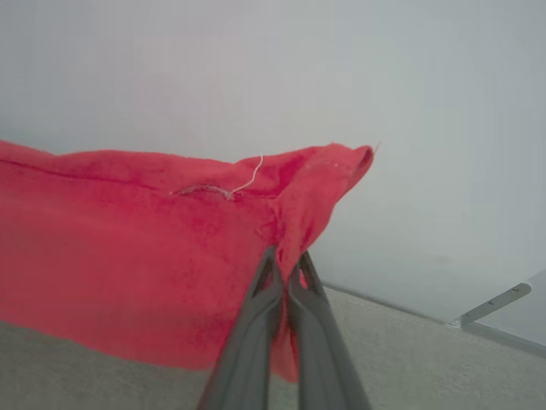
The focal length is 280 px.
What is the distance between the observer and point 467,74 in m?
0.213

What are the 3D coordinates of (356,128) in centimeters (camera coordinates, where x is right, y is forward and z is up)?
(7.9, 26.6, 7.3)

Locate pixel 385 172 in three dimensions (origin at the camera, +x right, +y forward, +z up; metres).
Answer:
(0.119, 0.295, 0.035)

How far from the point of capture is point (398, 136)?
26.3 cm

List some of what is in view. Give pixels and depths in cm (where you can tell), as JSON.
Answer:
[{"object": "loose white thread", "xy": [252, 173]}, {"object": "metal strip", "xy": [489, 304]}, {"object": "pale wall", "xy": [427, 114], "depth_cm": 24.3}, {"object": "garment", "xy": [86, 239]}]

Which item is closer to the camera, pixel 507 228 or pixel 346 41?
pixel 346 41

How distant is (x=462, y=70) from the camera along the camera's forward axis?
0.694 ft

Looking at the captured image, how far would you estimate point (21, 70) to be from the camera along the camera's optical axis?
28.8 centimetres

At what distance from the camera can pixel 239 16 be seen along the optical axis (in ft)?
0.704

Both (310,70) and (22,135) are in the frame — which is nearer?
(310,70)

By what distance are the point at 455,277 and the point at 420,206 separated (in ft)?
0.546

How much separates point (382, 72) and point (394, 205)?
6.22 inches

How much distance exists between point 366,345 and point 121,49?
0.337 metres

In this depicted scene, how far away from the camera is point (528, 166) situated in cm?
26.3

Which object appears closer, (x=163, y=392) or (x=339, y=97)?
(x=163, y=392)

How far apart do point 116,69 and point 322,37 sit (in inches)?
7.73

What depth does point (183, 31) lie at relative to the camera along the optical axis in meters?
0.231

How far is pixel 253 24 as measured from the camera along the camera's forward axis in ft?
0.711
